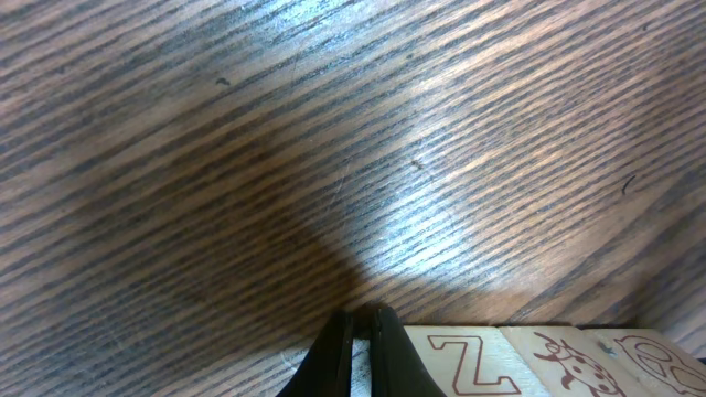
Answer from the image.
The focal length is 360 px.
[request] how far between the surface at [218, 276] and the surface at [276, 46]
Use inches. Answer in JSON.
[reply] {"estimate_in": 2.1}
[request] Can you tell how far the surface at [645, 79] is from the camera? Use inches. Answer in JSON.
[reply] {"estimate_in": 3.6}
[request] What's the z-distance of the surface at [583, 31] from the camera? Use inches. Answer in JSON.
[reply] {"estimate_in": 3.4}
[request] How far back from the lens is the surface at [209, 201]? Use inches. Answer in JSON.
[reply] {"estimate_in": 3.2}
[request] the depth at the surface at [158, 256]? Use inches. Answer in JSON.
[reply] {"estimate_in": 3.3}
